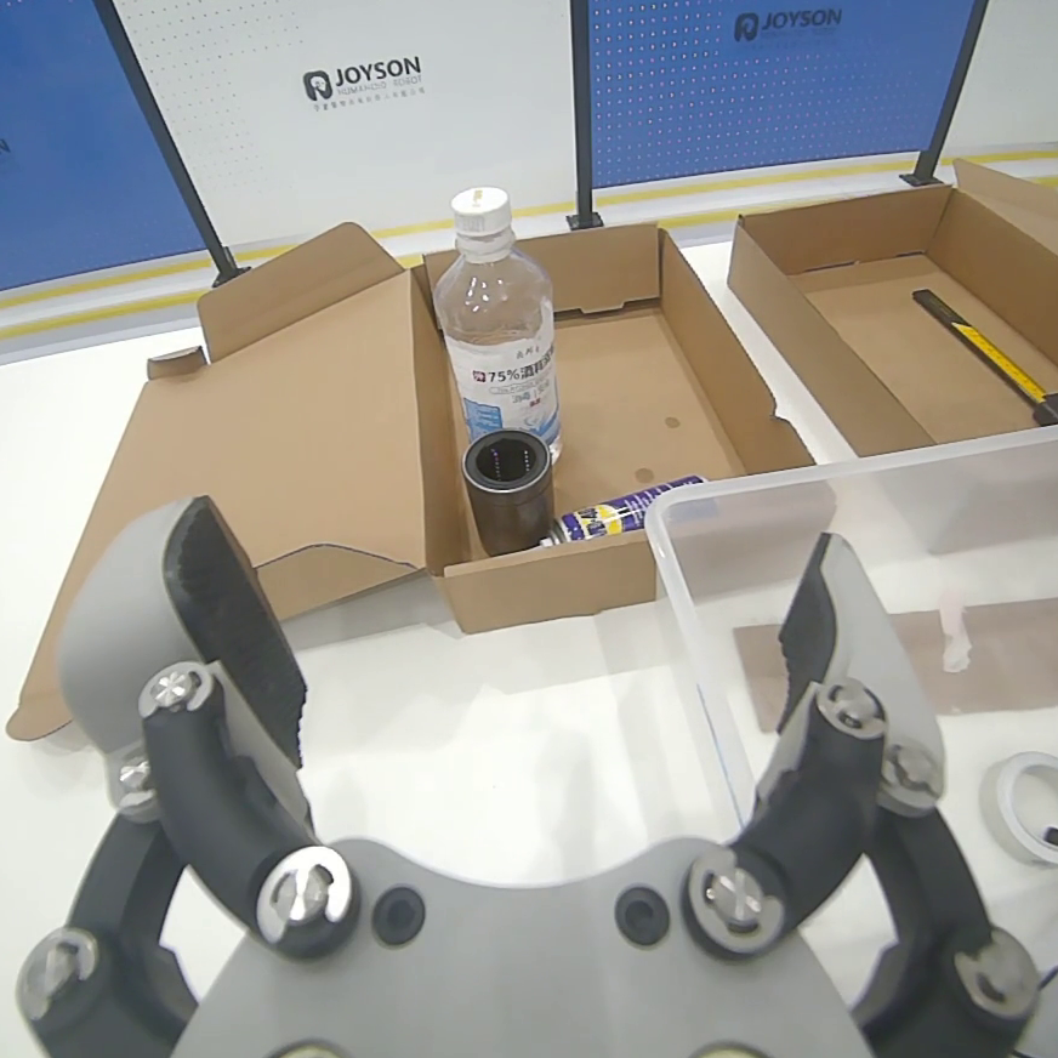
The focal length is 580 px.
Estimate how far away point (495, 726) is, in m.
0.31
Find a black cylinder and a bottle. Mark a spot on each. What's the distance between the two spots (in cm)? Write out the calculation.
Black cylinder: pixel (507, 496), depth ~ 31.7 cm
Bottle: pixel (498, 352), depth ~ 32.2 cm
Gap across the image ~ 8.0 cm
Depth gap = 32.2 - 31.7 = 0.5 cm
Total distance = sqrt(gap across the image**2 + depth gap**2) = sqrt(8.0**2 + 0.5**2) = 8.0 cm
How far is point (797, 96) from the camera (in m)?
2.12
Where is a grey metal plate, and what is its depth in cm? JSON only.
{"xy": [507, 1005], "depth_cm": 5.4}
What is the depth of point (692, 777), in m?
0.28
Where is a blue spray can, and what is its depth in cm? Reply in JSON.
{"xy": [612, 517], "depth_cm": 33.0}
